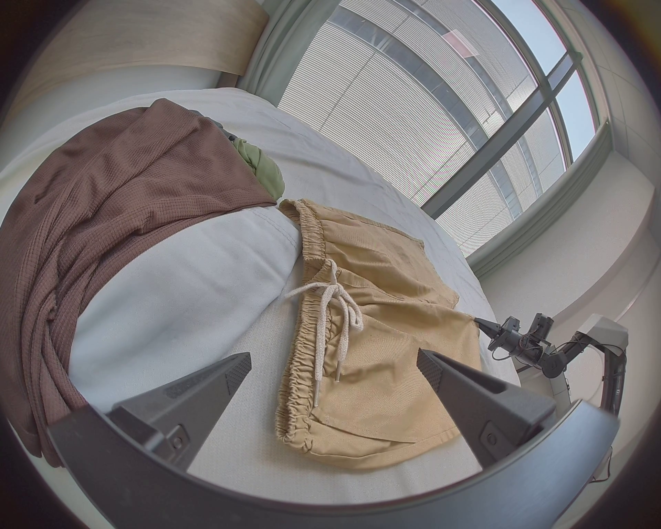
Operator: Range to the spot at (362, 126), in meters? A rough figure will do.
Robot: Depth: 0.94 m.
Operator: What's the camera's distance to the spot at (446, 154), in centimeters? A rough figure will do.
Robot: Approximately 98 cm.
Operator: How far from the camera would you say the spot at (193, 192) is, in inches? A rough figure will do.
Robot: Somewhere near 5 in.
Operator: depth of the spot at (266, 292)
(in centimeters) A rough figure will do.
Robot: Estimated at 16 cm.
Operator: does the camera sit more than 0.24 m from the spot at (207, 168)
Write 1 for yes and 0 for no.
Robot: 0
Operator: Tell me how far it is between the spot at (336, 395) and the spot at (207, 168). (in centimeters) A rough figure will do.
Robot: It comes to 27 cm.
